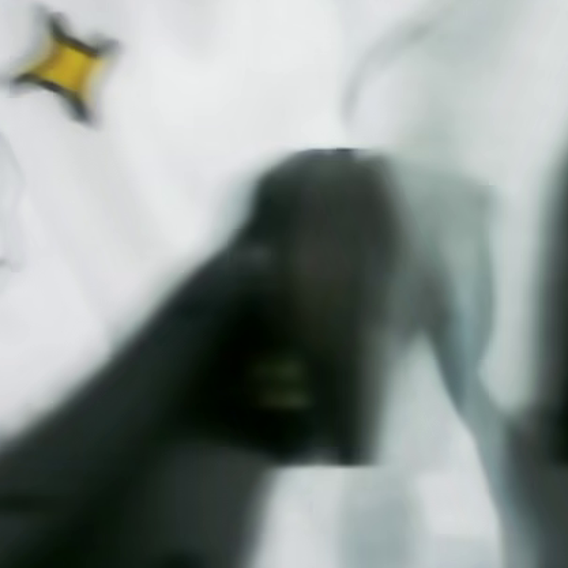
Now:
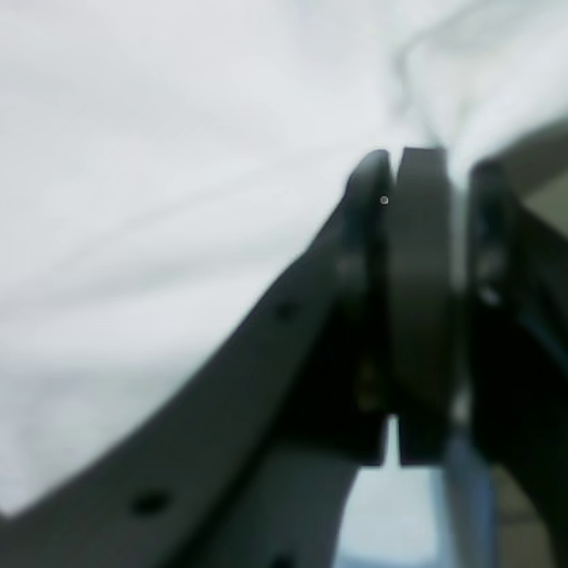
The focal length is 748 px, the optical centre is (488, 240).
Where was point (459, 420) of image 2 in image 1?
on the gripper
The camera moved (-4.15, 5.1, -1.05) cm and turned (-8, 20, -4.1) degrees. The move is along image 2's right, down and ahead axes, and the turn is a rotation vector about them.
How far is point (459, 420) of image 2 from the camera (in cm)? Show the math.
Match in image 1: it moves with the camera, so can't triangulate
Depth by eye ~ 9.8 cm
